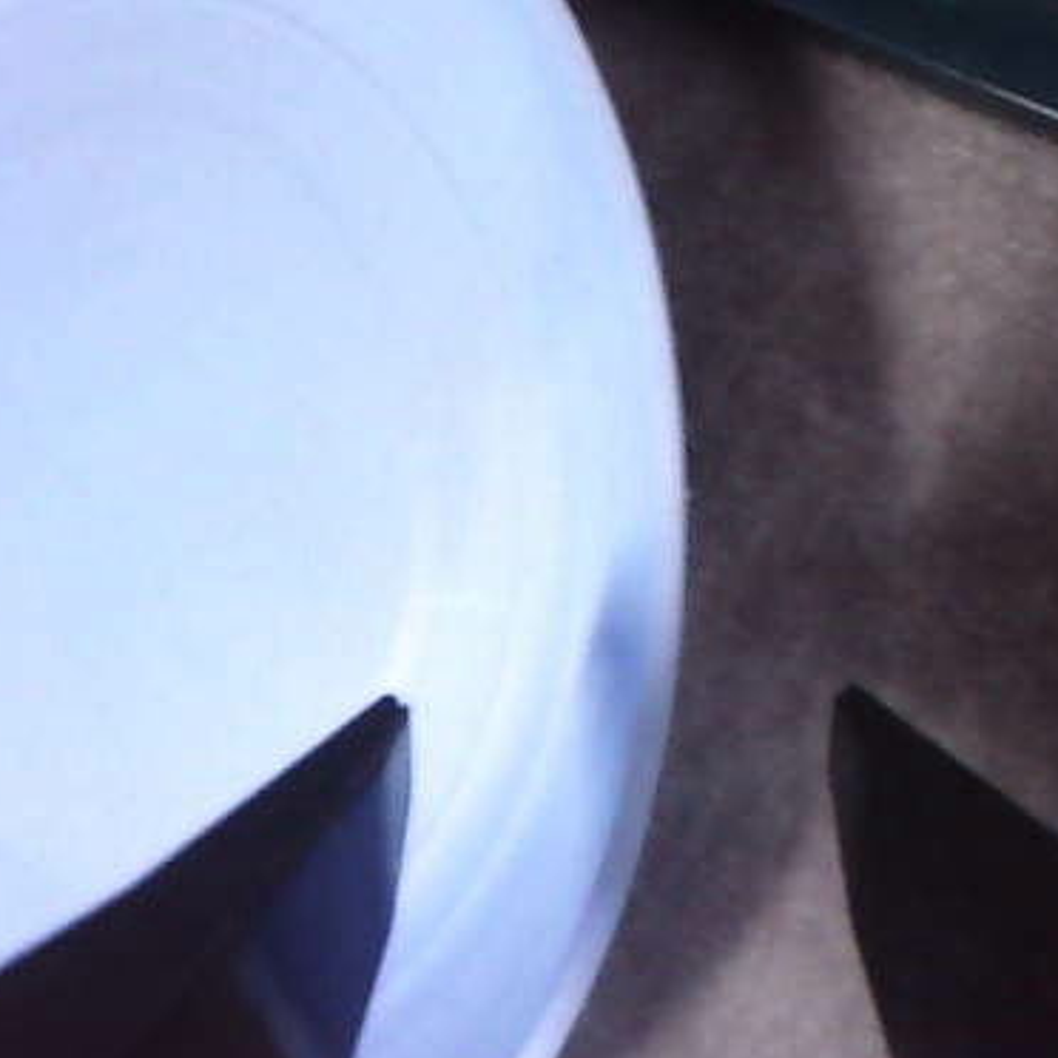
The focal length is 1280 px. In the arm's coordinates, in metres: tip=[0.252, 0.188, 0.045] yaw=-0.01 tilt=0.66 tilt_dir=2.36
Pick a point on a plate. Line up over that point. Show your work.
Plate: pixel (183, 359)
Spot straight below the gripper: (626, 732)
Gap right in the picture ≈ -0.071 m
Gap up in the picture ≈ 0.040 m
Picture right, in the arm's axes = (cos(yaw), sin(yaw)) = (cos(-0.01), sin(-0.01)) = (1.000, -0.010)
Picture up, in the arm's axes = (-sin(yaw), cos(yaw)) = (0.010, 1.000)
Move = gap right · picture right + gap up · picture up = -0.071 · (1.000, -0.010) + 0.040 · (0.010, 1.000) = (-0.071, 0.041) m
Goal = tip + move = (0.252, 0.188) + (-0.071, 0.041) = (0.181, 0.229) m
Distance to move = √((-0.071)² + 0.041²) = 0.082 m
Lined up before the move (within 0.02 m)? 0.082 ≥ 0.02, so no
